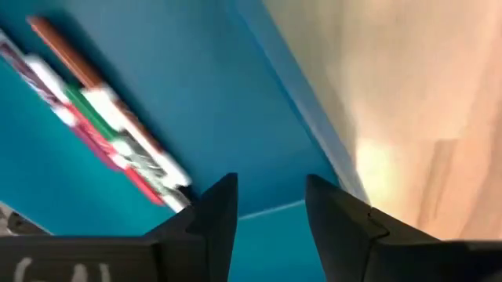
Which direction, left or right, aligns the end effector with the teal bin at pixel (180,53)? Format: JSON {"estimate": "left"}
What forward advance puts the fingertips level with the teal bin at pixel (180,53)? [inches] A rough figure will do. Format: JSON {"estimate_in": 2}
